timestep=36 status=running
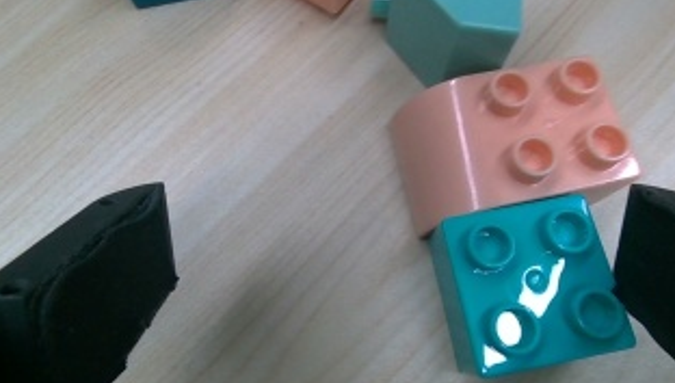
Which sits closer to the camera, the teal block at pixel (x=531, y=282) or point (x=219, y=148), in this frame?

teal block at pixel (x=531, y=282)

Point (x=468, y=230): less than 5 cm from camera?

No.

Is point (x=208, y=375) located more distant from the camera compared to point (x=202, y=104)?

No.

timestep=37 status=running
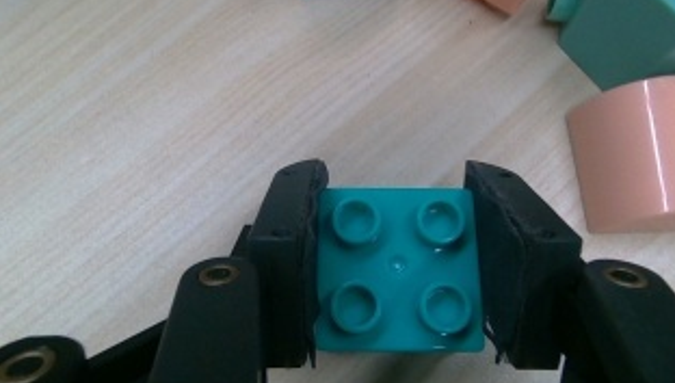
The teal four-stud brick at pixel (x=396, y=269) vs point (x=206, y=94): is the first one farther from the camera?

No.

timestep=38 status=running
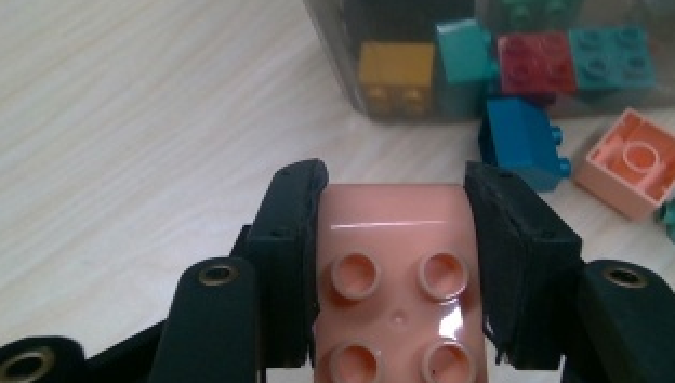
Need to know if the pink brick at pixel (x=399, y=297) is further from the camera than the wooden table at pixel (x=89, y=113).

No.

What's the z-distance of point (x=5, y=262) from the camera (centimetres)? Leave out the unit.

23.8

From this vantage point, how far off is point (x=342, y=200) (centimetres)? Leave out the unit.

9.7

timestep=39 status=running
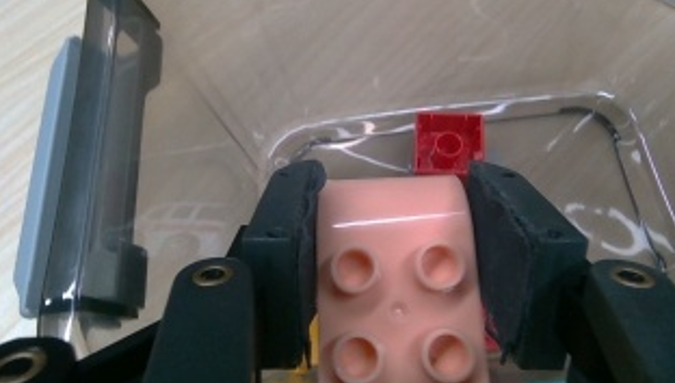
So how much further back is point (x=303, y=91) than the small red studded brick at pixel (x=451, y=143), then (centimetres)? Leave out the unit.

5.0

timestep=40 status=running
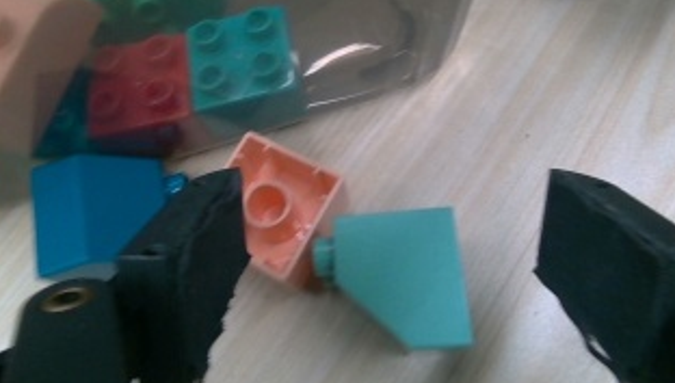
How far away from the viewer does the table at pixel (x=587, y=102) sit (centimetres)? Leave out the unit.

15.3

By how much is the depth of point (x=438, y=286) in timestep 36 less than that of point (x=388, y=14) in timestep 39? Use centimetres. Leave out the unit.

16.8

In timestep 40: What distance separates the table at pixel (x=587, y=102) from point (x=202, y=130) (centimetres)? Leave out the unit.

12.5

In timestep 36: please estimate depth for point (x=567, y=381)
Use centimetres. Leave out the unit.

10.6

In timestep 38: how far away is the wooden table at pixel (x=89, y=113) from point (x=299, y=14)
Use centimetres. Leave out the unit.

13.2

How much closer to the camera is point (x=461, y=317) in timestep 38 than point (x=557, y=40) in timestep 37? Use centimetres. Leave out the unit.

4.0

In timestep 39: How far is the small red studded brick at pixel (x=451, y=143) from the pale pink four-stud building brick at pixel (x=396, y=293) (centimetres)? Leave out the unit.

14.3

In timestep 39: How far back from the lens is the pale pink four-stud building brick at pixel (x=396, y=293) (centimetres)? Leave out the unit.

8.9

